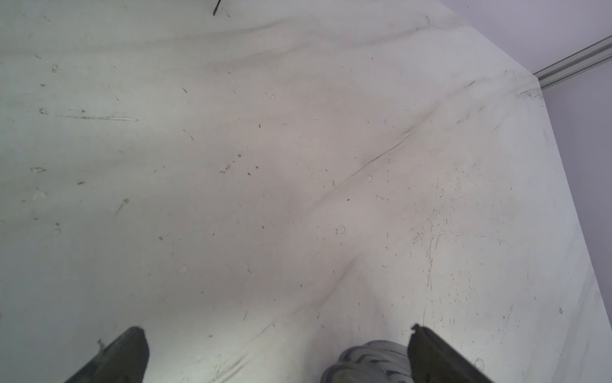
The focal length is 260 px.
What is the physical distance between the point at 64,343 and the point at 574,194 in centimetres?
77.3

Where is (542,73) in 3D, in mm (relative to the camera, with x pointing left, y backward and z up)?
(-492, -595, 230)

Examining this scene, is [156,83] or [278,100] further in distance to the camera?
[278,100]

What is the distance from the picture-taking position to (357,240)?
0.205 m

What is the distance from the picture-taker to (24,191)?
0.105 meters

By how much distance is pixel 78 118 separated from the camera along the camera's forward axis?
0.399 feet

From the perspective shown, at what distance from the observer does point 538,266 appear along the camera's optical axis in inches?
14.50

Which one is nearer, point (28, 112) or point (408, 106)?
point (28, 112)

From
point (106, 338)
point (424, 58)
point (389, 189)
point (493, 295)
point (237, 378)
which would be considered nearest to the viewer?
point (106, 338)

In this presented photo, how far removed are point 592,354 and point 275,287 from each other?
0.492m

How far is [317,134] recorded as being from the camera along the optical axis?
0.208 m

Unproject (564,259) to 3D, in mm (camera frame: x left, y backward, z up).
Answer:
(-382, -426, -95)

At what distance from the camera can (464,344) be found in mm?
245

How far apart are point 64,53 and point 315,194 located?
0.161 meters

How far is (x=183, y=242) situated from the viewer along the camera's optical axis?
13.6 cm

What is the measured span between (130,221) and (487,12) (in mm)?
586

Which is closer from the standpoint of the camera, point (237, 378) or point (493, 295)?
point (237, 378)

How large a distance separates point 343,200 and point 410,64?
0.202 m

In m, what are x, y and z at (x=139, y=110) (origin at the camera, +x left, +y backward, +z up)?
(0.092, -0.139, 0.042)

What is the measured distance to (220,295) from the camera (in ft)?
0.459

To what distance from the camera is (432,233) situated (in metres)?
0.260

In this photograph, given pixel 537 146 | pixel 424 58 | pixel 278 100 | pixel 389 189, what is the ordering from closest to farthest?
pixel 278 100
pixel 389 189
pixel 424 58
pixel 537 146

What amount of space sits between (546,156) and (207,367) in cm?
61.7
